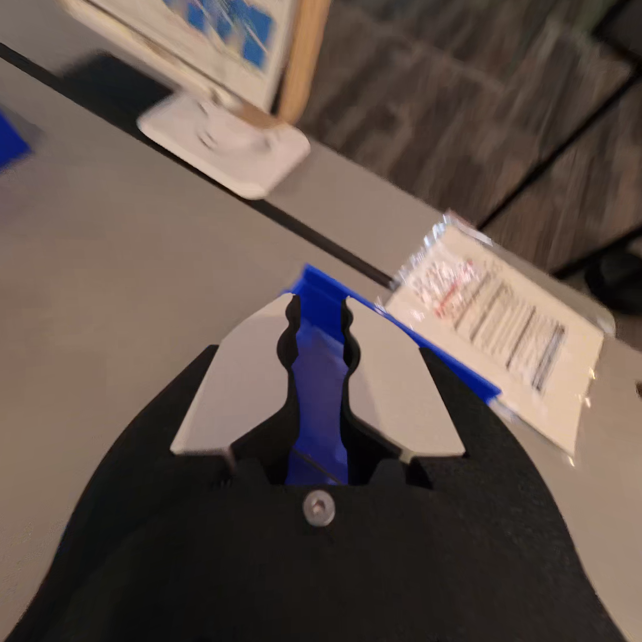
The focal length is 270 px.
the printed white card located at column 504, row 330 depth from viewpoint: 38.3 centimetres.
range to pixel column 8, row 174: 35.7 centimetres.
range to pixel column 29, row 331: 29.6 centimetres.
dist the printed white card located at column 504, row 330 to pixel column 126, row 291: 50.3 centimetres.
